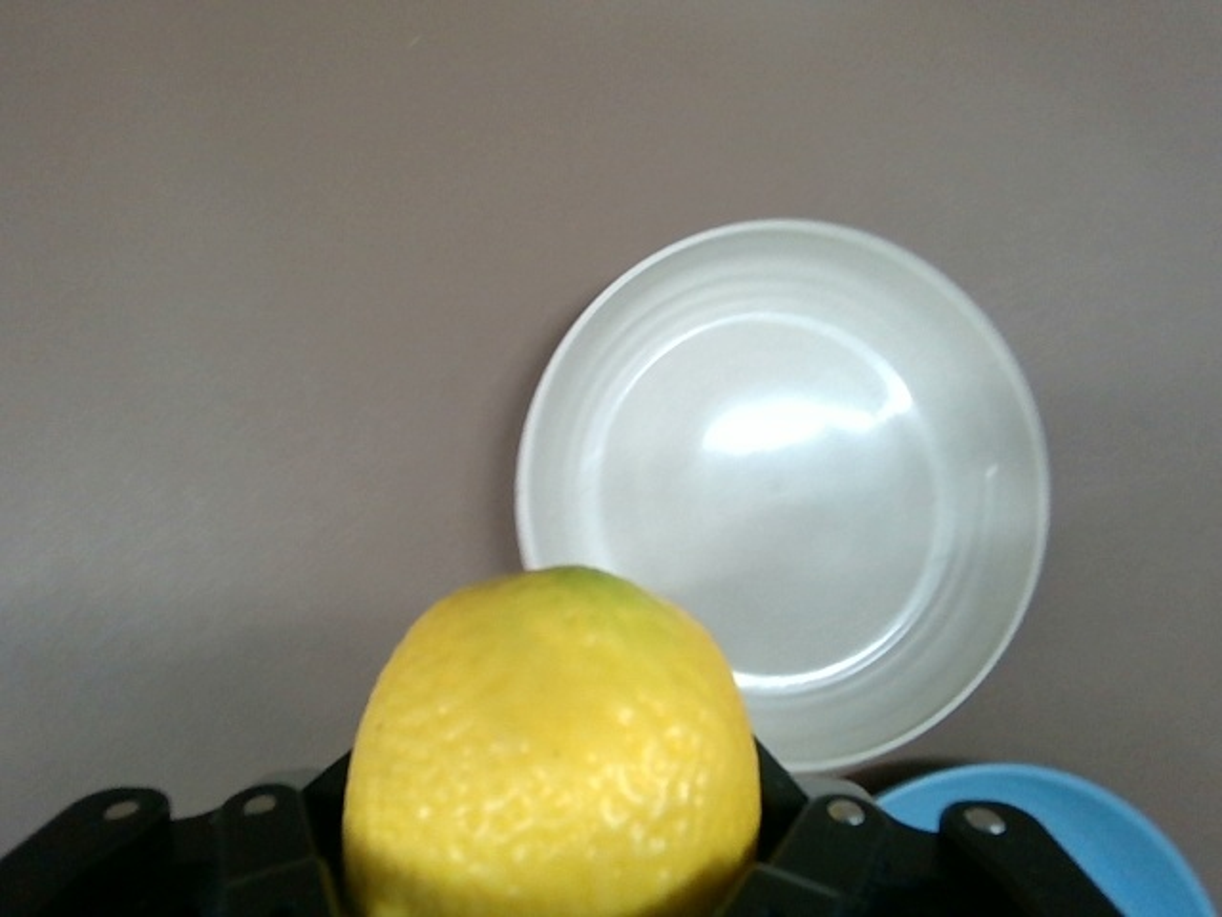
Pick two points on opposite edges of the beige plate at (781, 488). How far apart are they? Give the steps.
Physical span ≈ 19.6 cm
Edge pixels: (588, 307), (1012, 636)
Span in pixels = sqrt((1012 - 588)^2 + (636 - 307)^2) = 537 px
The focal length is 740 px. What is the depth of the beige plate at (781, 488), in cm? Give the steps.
Distance from the camera = focal length * physical span / span in pixels = 740 * 19.6 / 537 = 27.0 cm
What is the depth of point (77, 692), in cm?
25.2
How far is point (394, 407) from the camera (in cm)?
27.1
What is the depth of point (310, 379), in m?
0.267
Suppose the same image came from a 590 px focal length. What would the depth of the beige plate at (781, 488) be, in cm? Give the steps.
Distance from the camera = focal length * physical span / span in pixels = 590 * 19.6 / 537 = 21.5 cm
